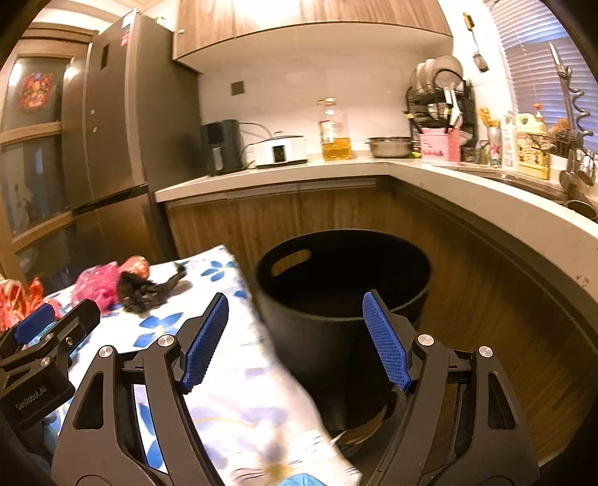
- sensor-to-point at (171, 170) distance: 99 cm.
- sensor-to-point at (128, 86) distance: 60 cm.
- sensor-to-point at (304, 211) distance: 86 cm.
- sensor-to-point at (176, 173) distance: 104 cm.
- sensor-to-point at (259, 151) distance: 105 cm.
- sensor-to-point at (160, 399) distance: 4 cm.
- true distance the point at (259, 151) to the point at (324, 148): 33 cm.
